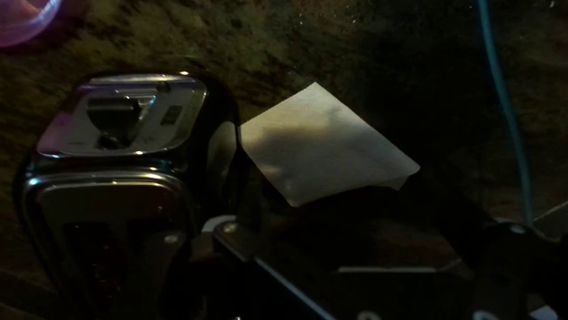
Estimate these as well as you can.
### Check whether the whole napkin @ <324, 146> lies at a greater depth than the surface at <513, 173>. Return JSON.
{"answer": false}

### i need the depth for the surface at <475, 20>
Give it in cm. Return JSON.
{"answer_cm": 38.5}

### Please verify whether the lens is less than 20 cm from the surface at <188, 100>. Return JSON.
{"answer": false}

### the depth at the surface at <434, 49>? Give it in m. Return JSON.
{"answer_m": 0.400}

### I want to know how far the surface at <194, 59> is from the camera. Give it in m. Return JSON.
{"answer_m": 0.376}

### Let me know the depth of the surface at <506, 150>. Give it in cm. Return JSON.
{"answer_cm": 49.8}

